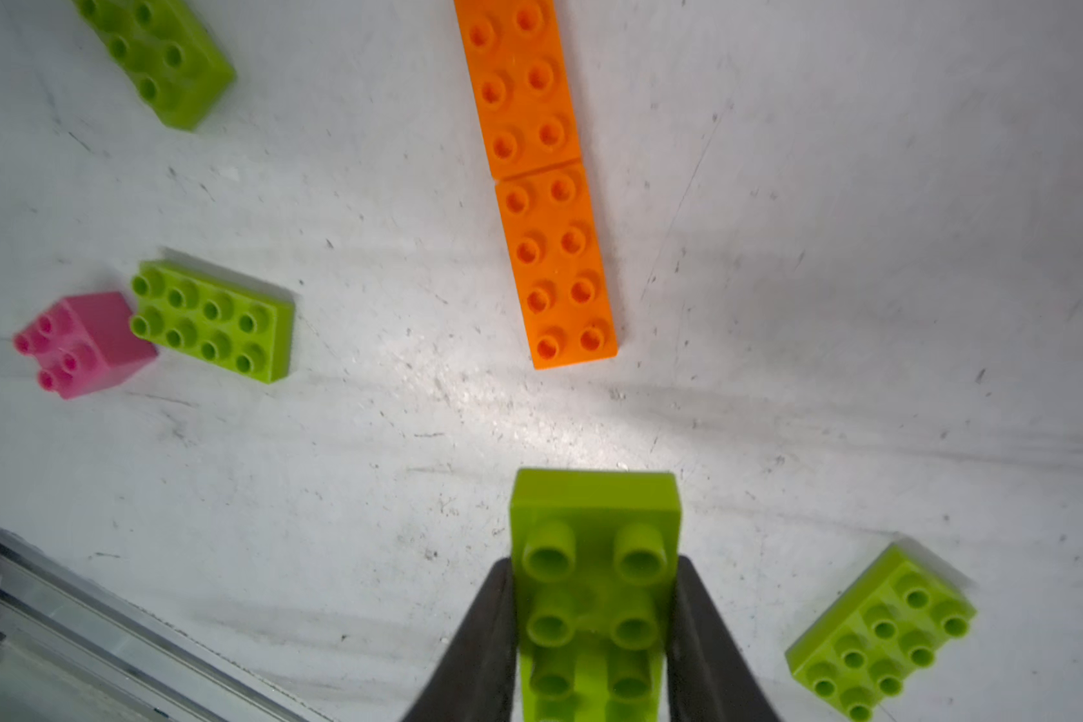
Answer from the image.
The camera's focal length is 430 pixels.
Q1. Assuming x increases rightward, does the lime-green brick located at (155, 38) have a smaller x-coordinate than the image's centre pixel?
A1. yes

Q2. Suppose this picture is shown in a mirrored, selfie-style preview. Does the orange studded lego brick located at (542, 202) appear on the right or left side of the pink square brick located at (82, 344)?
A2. left

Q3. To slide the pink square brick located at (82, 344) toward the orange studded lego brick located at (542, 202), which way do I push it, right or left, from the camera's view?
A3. right

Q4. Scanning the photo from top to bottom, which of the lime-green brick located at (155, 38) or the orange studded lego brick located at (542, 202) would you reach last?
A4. the orange studded lego brick

